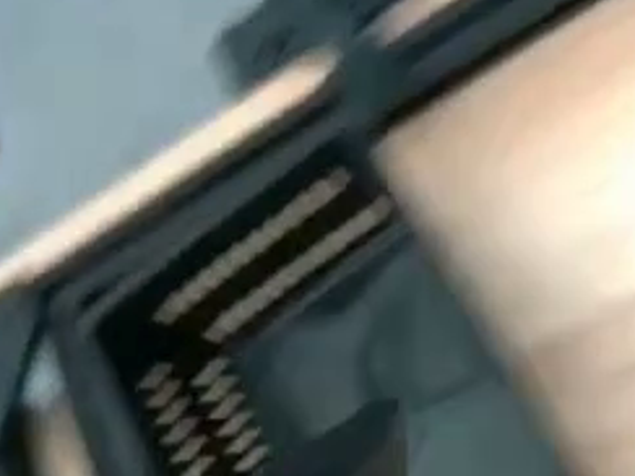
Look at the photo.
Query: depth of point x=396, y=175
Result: About 30.7cm from the camera.
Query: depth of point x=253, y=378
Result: About 31.5cm from the camera.
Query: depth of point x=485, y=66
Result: About 29.8cm from the camera.
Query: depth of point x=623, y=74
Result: About 27.2cm from the camera.
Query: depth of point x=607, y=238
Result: About 26.4cm from the camera.
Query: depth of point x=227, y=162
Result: About 32.6cm from the camera.
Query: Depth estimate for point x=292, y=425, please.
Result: It's about 30.3cm away.
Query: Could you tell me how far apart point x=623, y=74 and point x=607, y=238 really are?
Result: 5.6cm or so.
